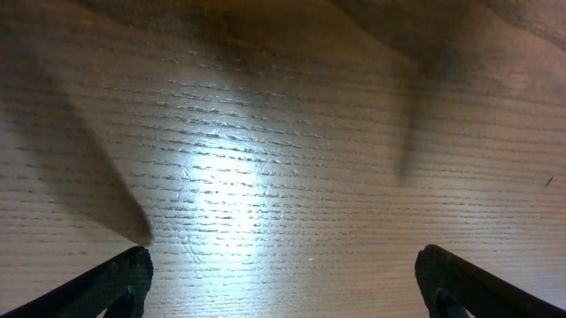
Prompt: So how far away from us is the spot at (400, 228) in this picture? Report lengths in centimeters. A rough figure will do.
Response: 13

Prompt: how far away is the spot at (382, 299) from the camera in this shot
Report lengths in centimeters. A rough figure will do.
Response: 16

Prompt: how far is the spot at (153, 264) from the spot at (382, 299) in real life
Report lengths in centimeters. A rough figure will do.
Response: 12

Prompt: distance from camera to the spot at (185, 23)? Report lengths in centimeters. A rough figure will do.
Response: 7

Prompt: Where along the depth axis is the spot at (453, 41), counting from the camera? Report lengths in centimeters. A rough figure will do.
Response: 8

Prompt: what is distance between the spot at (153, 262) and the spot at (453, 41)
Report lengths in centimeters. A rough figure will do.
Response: 13

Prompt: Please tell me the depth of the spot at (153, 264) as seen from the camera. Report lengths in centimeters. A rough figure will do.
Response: 11

